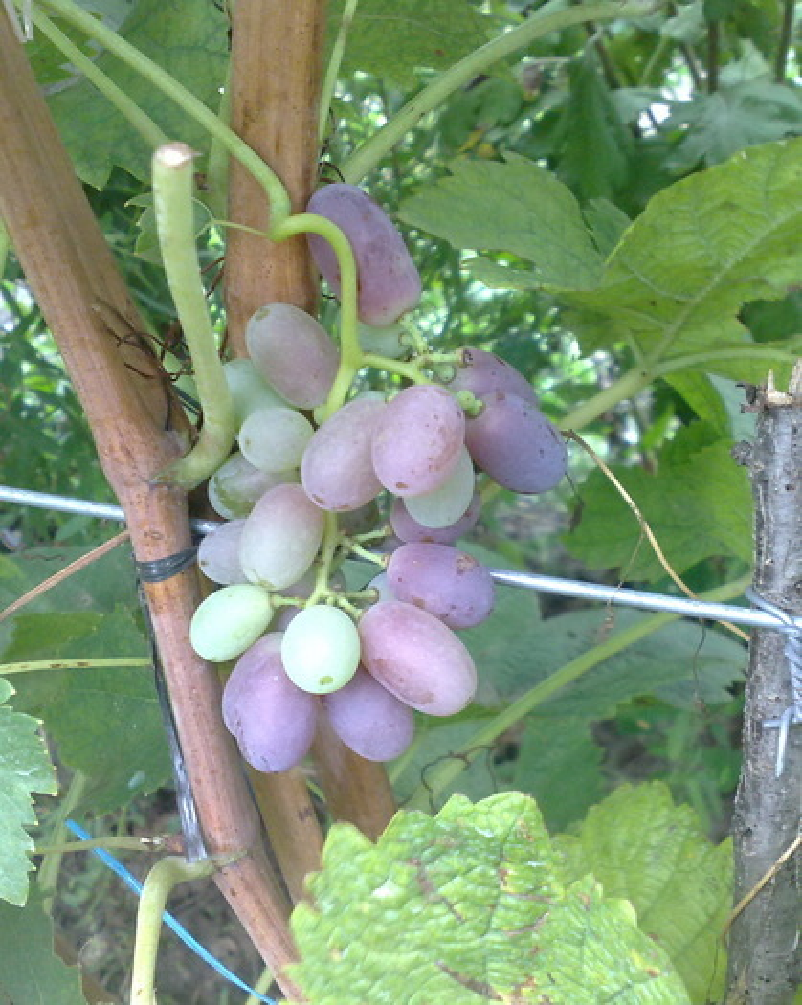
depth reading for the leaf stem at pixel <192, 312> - 327 millimetres.
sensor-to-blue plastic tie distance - 405 millimetres.
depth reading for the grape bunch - 383 millimetres.
